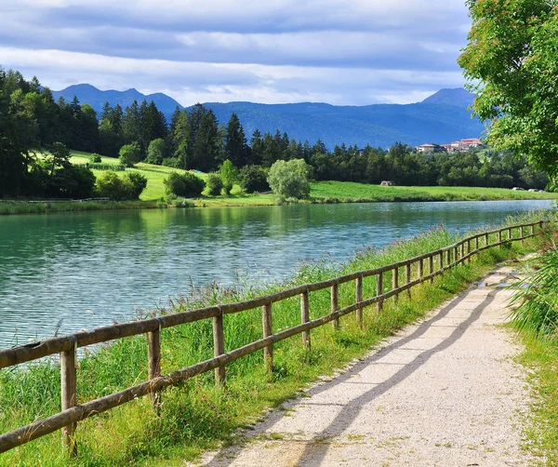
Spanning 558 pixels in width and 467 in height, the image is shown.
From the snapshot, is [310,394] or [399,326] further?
[399,326]

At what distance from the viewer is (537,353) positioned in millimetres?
11328

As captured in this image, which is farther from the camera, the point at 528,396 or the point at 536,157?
the point at 536,157

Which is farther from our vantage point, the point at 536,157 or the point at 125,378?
the point at 536,157

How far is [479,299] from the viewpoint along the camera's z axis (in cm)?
1866

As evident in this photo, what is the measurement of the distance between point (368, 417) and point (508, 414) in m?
1.61

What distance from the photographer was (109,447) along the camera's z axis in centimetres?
651

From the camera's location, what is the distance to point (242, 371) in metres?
11.0

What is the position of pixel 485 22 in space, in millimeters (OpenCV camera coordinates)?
(6331, -6445, 21797)

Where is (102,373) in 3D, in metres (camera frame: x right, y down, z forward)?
(-2.78, 2.21, 11.26)

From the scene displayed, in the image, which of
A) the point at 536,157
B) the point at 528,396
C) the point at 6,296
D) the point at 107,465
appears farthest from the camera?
the point at 6,296

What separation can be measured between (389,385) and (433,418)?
5.17 ft

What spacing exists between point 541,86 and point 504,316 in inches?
290

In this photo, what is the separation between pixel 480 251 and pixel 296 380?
1941 centimetres

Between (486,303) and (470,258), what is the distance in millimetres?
8246

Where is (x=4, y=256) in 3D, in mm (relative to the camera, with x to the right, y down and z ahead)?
(-17479, 1449, 45312)

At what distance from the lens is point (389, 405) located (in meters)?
8.55

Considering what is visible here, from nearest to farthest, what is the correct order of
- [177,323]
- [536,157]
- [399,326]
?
1. [177,323]
2. [399,326]
3. [536,157]

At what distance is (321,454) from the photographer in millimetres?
6770

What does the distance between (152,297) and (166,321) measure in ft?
67.1

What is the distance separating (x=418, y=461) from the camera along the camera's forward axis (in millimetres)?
6582

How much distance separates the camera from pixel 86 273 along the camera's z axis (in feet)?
120

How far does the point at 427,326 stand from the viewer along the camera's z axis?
48.5ft
